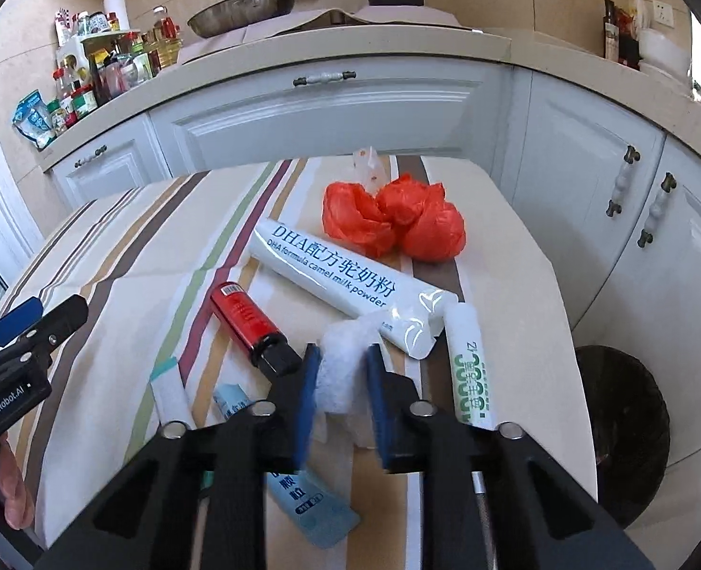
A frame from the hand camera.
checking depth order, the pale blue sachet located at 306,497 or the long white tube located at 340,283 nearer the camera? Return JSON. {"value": "pale blue sachet"}
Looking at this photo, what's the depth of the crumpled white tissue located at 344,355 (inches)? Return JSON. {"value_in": 4.4}
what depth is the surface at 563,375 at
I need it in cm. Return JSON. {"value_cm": 12.4}
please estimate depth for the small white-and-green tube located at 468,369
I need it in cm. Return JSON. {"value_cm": 12.4}
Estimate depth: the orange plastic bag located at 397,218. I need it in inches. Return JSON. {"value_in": 6.9}
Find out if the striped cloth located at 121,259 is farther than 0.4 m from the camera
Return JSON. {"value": false}
